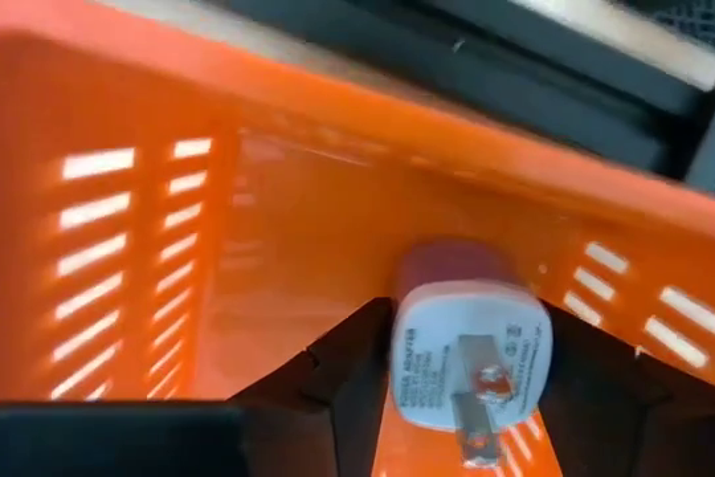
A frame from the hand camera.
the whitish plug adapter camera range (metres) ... 0.077
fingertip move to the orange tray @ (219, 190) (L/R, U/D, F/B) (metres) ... 0.054 to the left, 0.033 up, 0.003 back
